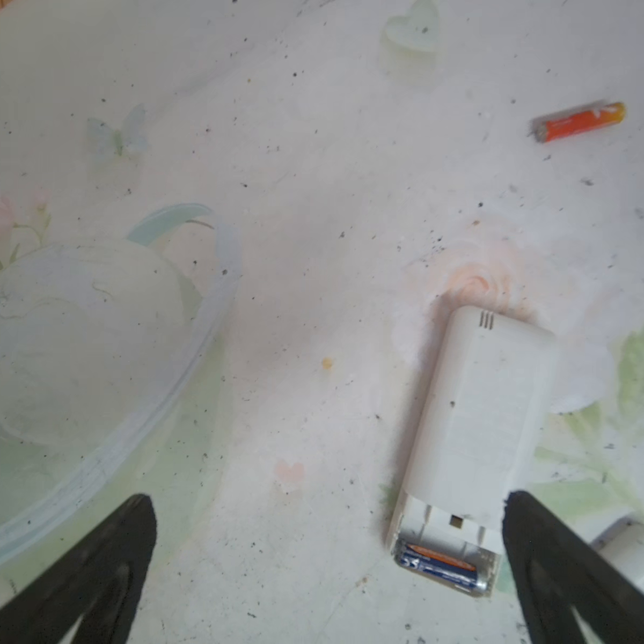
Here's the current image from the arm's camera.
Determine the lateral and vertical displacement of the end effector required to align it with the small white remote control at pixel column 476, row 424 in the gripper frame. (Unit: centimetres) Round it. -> right 7 cm / down 4 cm
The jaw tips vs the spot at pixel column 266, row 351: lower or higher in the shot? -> lower
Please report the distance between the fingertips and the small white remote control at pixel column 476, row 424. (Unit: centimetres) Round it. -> 11 cm
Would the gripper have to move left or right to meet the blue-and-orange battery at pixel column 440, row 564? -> right
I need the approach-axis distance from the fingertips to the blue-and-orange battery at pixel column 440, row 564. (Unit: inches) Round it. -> 2 in
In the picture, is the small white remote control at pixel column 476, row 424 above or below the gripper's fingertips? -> above
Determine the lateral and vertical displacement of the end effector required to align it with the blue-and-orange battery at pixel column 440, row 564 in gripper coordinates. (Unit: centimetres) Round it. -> right 5 cm / down 10 cm
